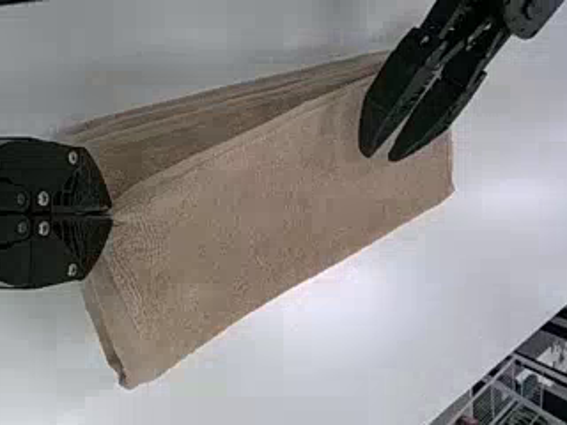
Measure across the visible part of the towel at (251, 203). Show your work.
True span ~ 19.0 cm
Opposite edges: (186, 97), (300, 283)
Apparent span = sqrt((300 - 186)**2 + (283 - 97)**2) = 218 px
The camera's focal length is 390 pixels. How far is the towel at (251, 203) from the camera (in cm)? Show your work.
Depth = focal length * true span / apparent span = 390 * 19.0 / 218 = 34.0 cm
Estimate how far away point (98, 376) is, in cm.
29.7
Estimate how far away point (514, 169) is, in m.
0.53
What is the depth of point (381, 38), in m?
0.37
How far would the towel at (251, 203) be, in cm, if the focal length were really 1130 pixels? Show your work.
Depth = focal length * true span / apparent span = 1130 * 19.0 / 218 = 98.5 cm
